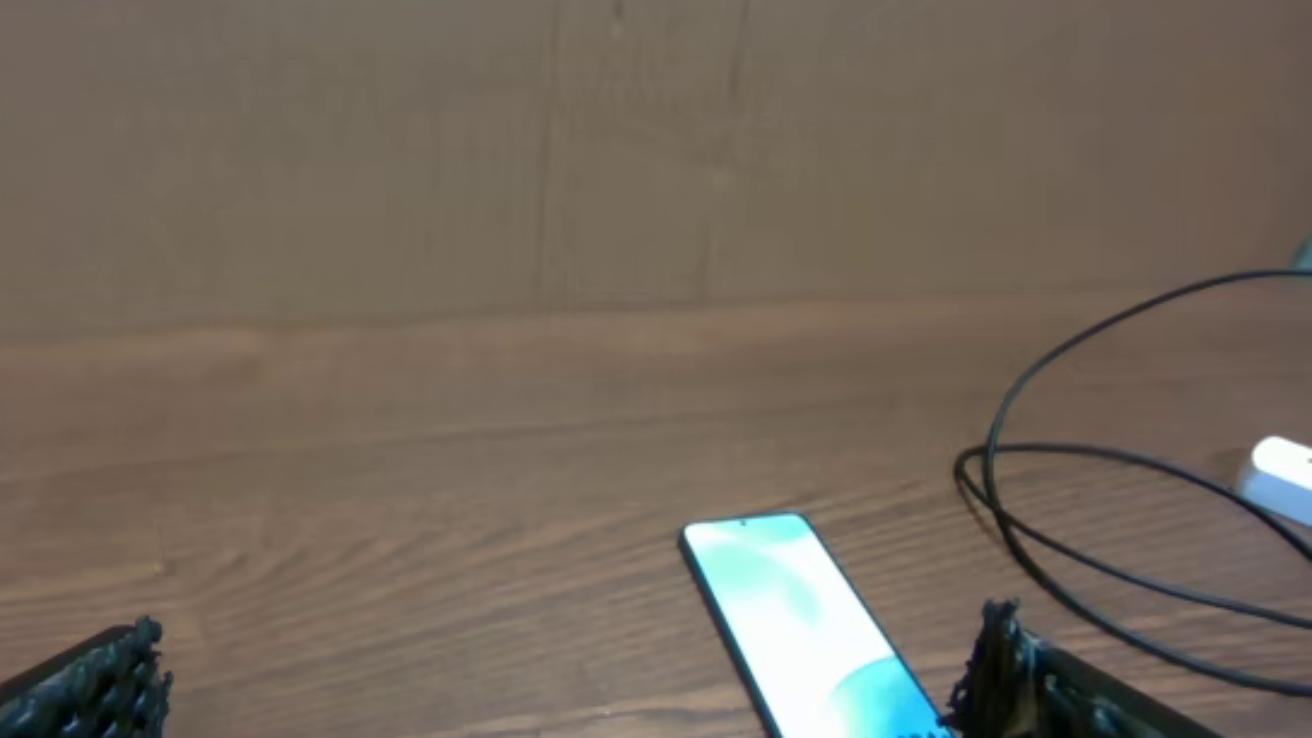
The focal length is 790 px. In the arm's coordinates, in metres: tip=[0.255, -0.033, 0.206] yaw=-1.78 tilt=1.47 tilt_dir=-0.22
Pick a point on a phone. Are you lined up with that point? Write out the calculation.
Phone: pixel (854, 719)
Spot straight below the gripper: below the image
Gap right in the image ≈ 0.150 m
Gap up in the image ≈ 0.146 m
Image right, in the arm's axes = (cos(yaw), sin(yaw)) = (cos(-1.78), sin(-1.78)) = (-0.208, -0.978)
Image up, in the arm's axes = (-sin(yaw), cos(yaw)) = (0.978, -0.208)
Move = gap right * image right + gap up * image up = 0.150 * (-0.208, -0.978) + 0.146 * (0.978, -0.208) = (0.112, -0.177) m
New position = tip + move = (0.255, -0.033) + (0.112, -0.177) = (0.367, -0.210) m
Length of the move = sqrt(0.112^2 + (-0.177)^2) = 0.209 m
Lined up (within 0.02 m)? 0.209 >= 0.02, so no
